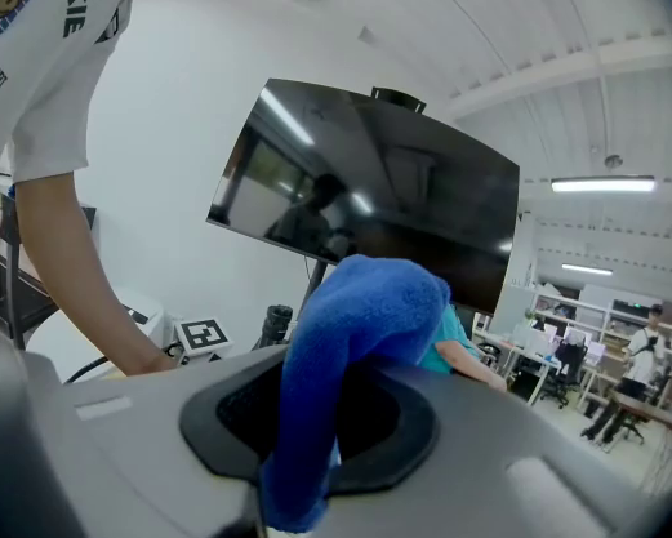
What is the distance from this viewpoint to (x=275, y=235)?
657 millimetres

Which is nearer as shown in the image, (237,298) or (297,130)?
(297,130)

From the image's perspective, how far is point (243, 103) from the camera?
0.892 m

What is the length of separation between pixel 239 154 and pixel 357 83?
1266 mm

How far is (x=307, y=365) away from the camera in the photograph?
80 mm

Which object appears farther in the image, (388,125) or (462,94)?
(462,94)

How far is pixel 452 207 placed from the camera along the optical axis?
676 mm

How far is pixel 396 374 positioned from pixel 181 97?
1596mm

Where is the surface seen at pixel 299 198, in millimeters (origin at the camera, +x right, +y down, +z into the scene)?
(-125, -251, 650)

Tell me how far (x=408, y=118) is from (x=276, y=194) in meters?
0.622

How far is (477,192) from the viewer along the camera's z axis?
67.6 cm

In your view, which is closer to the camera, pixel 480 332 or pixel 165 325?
pixel 165 325

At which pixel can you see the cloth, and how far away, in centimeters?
[356,328], 8.0 centimeters

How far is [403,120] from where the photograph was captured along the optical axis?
25.49 inches

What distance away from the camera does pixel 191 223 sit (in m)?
0.882

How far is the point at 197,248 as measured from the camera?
904 millimetres

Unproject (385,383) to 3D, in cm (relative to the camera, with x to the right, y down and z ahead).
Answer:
(2.0, 4.6, 7.3)

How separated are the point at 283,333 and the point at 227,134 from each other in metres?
1.156
